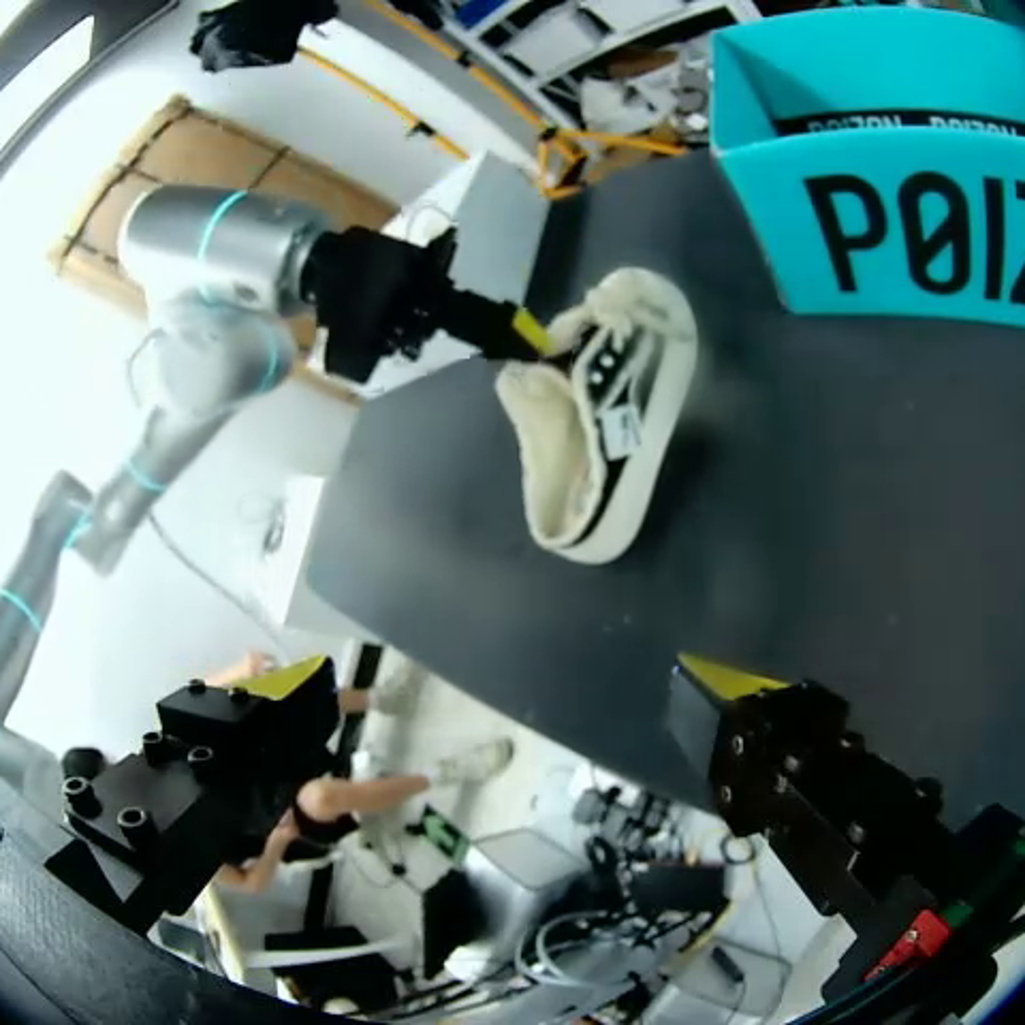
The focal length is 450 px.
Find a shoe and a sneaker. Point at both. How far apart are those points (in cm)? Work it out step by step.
Shoe: pixel (472, 767), depth ≈ 118.5 cm
Sneaker: pixel (592, 421), depth ≈ 28.9 cm
Difference across the image ≈ 85.1 cm
Depth difference = 118.5 − 28.9 = 89.6 cm
Straight-line distance = √(difference across the image² + depth difference²) = √(85.1² + 89.6²) = 123.6 cm
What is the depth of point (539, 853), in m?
0.83
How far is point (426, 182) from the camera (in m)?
1.68
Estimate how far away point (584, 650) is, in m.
0.33
